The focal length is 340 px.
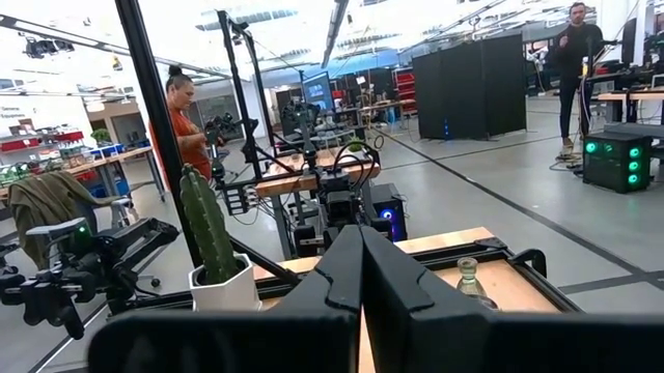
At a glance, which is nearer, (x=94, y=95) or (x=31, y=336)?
(x=31, y=336)

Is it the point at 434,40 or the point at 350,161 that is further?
the point at 434,40

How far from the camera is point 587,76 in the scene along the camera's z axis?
3583 mm

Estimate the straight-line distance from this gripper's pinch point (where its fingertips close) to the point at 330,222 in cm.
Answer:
55.2

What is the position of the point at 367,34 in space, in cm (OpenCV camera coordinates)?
(56.9, -234.1, 522.8)

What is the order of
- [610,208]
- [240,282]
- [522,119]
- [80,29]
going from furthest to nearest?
[522,119]
[80,29]
[610,208]
[240,282]

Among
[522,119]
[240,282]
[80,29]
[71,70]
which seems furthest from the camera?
[522,119]

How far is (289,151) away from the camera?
2.752 meters

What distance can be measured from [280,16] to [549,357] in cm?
540.4

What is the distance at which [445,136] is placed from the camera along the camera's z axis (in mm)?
5673

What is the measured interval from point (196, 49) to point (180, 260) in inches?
122.91

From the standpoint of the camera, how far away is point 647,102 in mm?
3095

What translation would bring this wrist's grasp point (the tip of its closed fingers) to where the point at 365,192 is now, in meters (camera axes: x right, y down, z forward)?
(0.229, 0.030, 2.242)

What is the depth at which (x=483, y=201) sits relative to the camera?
3.275m

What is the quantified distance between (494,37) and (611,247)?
3731mm

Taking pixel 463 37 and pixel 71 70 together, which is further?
pixel 463 37

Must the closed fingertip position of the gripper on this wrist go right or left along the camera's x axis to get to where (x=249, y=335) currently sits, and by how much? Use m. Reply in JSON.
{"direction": "left", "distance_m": 0.019}

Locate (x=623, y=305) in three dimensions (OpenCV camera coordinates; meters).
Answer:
(1.505, 0.620, 1.724)

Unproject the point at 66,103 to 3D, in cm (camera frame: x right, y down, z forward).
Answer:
(-371.5, -115.4, 469.6)

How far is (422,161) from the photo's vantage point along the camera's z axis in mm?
5082

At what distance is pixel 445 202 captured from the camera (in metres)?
3.413

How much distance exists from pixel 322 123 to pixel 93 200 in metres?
1.994

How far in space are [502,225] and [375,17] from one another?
3834mm

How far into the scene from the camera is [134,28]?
695mm

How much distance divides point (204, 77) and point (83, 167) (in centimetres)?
208.7

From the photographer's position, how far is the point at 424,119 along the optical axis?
5855mm

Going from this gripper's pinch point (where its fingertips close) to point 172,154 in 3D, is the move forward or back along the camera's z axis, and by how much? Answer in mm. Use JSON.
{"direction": "forward", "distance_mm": 612}
